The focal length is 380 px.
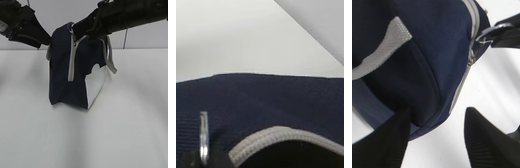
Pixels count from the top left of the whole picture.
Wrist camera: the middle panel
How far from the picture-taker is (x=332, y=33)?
53.4 cm

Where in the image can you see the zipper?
[330, 138]

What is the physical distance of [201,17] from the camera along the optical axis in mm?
580

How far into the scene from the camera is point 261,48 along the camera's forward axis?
542 millimetres

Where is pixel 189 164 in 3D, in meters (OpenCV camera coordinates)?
(-0.019, 0.022, 0.103)

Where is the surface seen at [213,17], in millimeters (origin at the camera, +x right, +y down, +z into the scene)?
(-70, -102, 582)

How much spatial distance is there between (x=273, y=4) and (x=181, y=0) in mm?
147

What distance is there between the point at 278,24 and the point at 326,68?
0.108m

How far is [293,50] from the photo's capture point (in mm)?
543

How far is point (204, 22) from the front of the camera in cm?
57.3

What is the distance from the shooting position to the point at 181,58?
1.693 ft

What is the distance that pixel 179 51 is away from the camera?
52.4 cm

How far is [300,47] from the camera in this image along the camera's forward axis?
551 mm
